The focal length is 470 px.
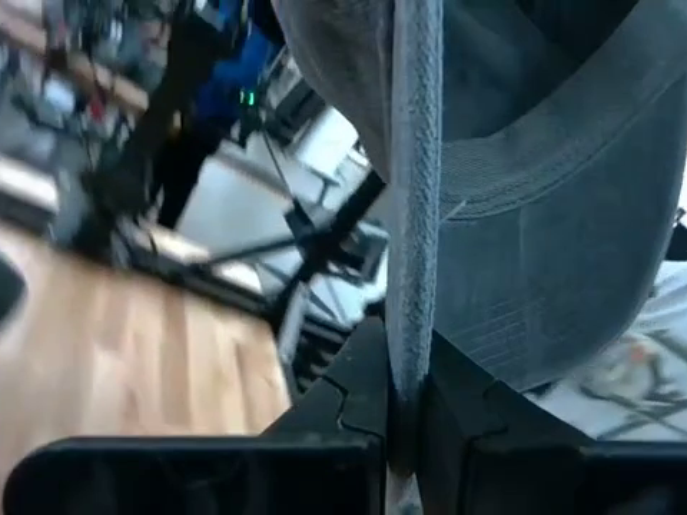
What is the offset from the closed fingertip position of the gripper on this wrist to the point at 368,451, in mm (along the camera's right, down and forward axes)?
(-9, -5, -74)

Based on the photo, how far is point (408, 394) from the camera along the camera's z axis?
0.251ft

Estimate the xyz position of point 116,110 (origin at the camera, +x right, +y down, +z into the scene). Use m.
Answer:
(-0.791, -0.511, 1.618)

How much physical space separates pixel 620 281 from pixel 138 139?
68.0cm

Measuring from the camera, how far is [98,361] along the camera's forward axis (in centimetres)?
61.3

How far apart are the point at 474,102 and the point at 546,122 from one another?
0.025 m

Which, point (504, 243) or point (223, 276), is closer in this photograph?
point (504, 243)

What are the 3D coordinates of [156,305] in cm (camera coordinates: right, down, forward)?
(-31.6, 8.2, 78.6)

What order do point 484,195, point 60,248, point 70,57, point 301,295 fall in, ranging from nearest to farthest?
point 484,195, point 60,248, point 301,295, point 70,57

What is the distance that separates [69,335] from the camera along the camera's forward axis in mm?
619

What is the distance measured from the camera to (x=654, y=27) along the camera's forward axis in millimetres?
150

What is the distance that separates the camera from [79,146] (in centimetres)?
274.8

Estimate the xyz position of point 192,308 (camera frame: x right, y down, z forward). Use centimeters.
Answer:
(-27.6, 9.3, 84.8)

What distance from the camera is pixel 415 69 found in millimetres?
71

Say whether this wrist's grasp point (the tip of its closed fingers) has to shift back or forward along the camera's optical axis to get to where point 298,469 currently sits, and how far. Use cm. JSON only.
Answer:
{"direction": "back", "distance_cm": 7.5}

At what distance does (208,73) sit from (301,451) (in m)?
0.691

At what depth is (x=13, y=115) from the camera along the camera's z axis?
98.71 inches

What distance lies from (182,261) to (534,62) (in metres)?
0.852

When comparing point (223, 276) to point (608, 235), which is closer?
point (608, 235)

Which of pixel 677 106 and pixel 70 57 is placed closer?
pixel 677 106

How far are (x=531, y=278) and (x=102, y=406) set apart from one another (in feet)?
1.867

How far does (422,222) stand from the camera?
7.3 cm

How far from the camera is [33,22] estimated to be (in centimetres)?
152.5

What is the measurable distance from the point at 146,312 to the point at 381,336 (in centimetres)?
74.8

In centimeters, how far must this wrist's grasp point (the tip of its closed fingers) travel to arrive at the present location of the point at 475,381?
3.9

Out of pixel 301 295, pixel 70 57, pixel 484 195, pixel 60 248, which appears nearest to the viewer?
pixel 484 195

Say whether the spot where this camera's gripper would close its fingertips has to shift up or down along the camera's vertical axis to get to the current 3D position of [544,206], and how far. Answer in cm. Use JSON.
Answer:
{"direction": "up", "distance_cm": 3.7}
